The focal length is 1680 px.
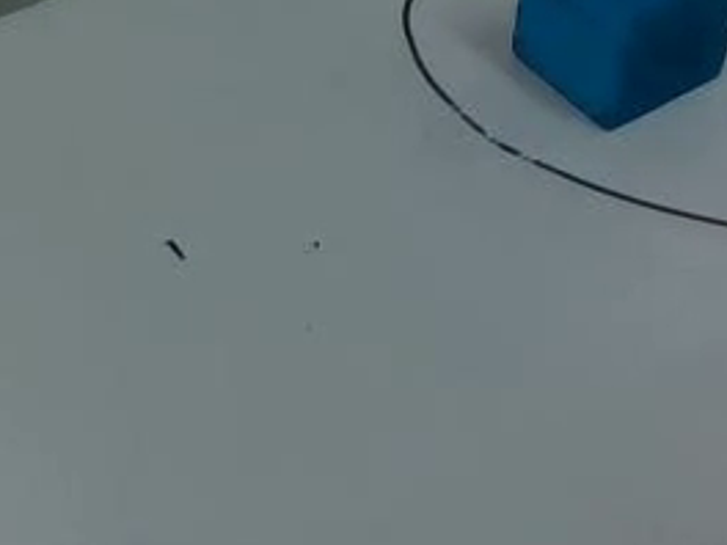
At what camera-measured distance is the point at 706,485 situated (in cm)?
47.1

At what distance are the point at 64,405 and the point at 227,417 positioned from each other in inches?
1.87

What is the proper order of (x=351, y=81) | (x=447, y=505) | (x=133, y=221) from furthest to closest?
(x=351, y=81), (x=133, y=221), (x=447, y=505)

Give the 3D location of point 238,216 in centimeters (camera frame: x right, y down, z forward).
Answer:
(-4.0, -1.8, 53.5)

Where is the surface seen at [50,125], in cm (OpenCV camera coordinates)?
(-10.5, -5.0, 56.2)

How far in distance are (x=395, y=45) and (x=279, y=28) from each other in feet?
0.135

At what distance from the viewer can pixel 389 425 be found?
48.1cm

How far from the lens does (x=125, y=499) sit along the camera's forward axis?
1.508 ft

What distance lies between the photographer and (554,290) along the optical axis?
51.8 centimetres

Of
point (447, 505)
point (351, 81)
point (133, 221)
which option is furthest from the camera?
point (351, 81)

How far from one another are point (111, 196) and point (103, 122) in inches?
1.40

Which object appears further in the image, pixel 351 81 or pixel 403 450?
pixel 351 81

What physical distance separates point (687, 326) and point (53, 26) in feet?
0.805

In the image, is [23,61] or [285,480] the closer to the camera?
[285,480]

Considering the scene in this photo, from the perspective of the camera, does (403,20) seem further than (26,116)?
Yes

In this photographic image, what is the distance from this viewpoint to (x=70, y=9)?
1.980 ft

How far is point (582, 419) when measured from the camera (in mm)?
485

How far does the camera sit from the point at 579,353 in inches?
19.73

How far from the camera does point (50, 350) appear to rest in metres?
0.495

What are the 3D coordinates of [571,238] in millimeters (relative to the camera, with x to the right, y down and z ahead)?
(64, -10, 533)

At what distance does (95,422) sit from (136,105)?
136mm

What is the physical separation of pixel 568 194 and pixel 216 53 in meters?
0.133

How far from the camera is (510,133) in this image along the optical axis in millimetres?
564
